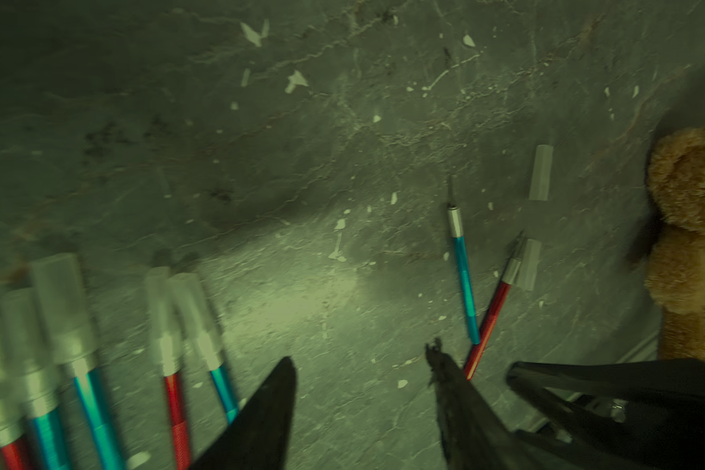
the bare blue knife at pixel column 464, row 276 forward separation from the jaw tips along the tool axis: 10 cm
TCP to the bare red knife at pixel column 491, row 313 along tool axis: 10 cm
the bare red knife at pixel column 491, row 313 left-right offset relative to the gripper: Right 11 cm
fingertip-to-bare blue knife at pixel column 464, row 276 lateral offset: Right 7 cm
